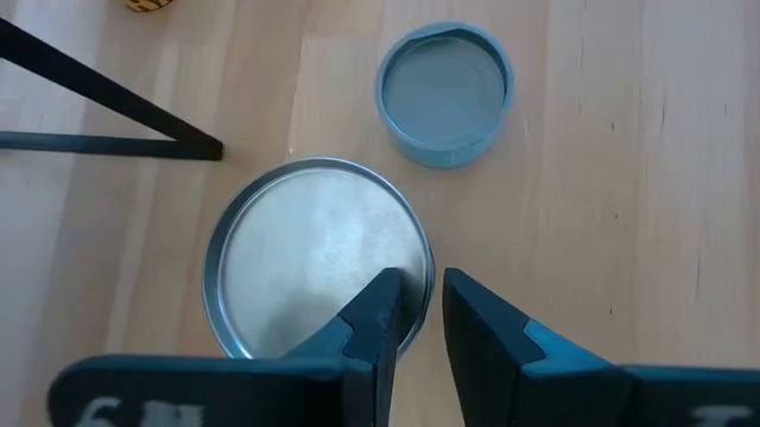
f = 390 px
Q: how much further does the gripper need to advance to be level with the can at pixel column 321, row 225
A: Roughly 1.0 cm.
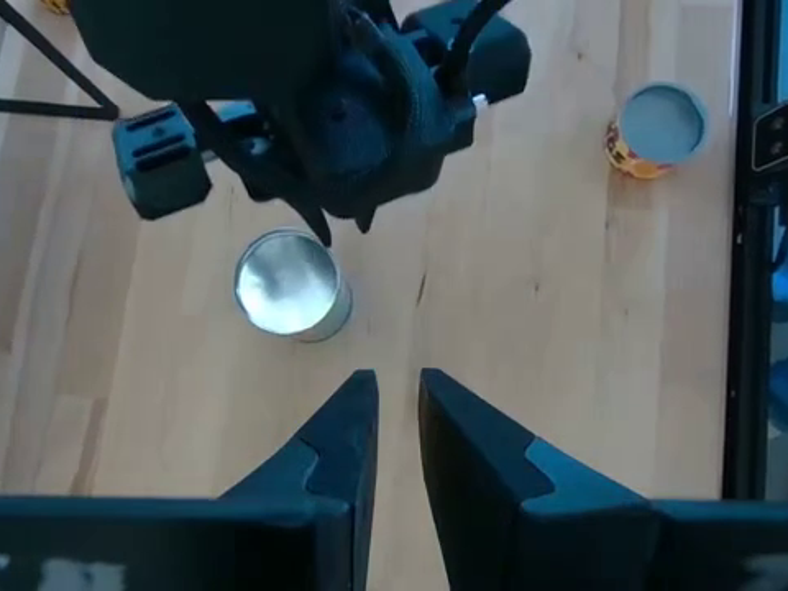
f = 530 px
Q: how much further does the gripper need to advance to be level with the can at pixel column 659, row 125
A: Roughly 32.3 cm.
